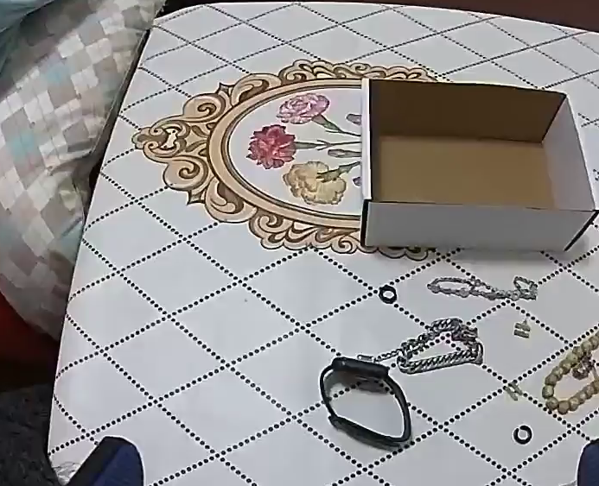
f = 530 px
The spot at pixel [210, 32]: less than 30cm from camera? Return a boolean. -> False
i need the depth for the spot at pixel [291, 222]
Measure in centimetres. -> About 43.5cm.
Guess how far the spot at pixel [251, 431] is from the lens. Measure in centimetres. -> Approximately 36.2cm.
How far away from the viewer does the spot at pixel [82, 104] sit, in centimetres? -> Somewhere near 50.4cm.
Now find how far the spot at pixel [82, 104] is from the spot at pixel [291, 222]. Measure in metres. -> About 0.263m, straight-line.
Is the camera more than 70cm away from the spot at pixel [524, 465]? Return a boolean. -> False
